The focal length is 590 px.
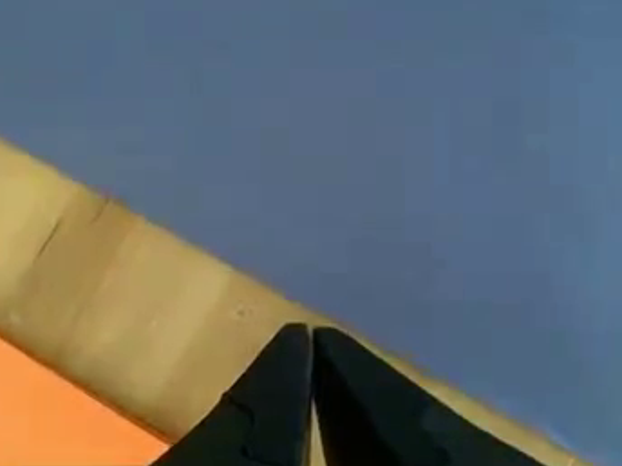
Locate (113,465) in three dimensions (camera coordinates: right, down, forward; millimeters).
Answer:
(-39, 45, 109)

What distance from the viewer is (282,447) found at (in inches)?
2.38

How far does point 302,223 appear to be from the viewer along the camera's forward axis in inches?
4.66

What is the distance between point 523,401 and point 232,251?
0.06m

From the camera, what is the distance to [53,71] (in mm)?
132

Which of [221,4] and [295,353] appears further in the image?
[221,4]

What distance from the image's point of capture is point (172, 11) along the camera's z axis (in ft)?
0.43

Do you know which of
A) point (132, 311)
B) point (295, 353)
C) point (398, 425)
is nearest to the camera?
point (398, 425)

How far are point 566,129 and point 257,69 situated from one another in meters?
0.06

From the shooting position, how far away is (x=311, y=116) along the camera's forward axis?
12.3cm

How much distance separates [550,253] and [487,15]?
5.1cm

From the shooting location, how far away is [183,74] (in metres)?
0.13

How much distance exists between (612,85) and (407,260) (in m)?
0.05

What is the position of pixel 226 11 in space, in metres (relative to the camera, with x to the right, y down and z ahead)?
(-0.019, -0.050, 0.131)

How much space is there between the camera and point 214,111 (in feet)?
0.41

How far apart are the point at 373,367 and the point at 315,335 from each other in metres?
0.02

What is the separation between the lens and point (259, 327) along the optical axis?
0.11m

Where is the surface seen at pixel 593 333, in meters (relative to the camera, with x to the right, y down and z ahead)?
(0.051, 0.018, 0.109)

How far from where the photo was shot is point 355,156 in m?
0.12

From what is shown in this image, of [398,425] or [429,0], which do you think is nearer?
[398,425]

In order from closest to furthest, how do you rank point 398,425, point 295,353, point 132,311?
point 398,425 < point 295,353 < point 132,311

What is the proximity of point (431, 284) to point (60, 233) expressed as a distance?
0.08 m
